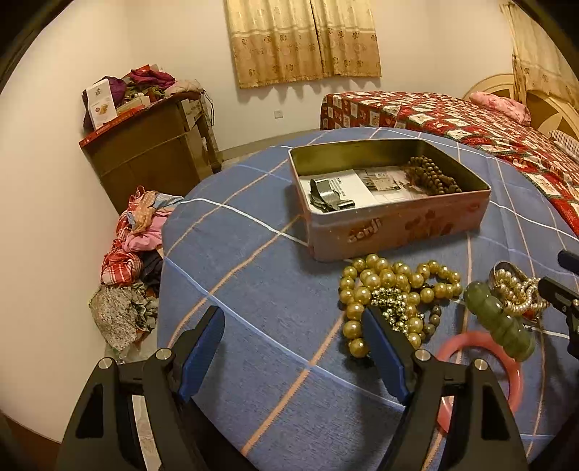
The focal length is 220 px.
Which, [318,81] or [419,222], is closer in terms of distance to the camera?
[419,222]

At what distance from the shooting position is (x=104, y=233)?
0.867 m

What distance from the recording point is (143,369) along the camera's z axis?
0.058 metres

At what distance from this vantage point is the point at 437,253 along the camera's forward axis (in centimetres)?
16.9

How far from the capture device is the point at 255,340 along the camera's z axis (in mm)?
132

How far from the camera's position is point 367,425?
0.279ft

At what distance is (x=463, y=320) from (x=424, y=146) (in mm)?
248

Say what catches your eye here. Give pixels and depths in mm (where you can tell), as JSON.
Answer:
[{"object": "green bangle", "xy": [499, 319]}, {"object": "pink bangle", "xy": [506, 376]}, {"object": "blue checked tablecloth", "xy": [253, 290], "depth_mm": 164}, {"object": "pink tin box", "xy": [398, 228], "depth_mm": 167}, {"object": "gold pearl necklace", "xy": [383, 286]}, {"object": "grey clip", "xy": [325, 198], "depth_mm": 223}]

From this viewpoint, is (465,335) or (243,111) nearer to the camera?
(465,335)

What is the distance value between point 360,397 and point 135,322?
97.7 cm

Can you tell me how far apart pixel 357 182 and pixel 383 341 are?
0.745 feet

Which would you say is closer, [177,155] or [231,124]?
[177,155]

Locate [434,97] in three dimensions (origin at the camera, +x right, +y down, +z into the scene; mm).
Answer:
(1092, -1160, 1136)

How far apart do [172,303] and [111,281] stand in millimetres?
885

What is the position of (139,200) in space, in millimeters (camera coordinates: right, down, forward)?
(-742, -239, 883)

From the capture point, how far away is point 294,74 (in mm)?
1648

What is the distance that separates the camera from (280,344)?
0.425 ft

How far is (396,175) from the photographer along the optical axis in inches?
10.61
